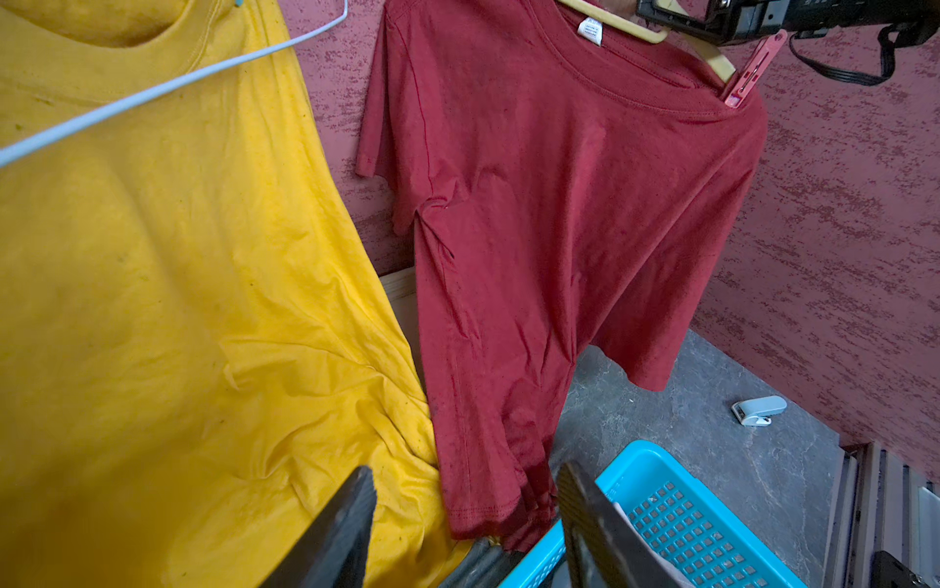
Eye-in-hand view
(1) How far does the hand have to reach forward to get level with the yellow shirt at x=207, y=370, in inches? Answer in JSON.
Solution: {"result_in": 4.9}
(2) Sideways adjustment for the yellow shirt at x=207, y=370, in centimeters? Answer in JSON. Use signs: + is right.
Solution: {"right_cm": -18.5}
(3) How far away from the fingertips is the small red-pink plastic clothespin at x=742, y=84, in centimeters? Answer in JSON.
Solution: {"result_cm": 38.6}
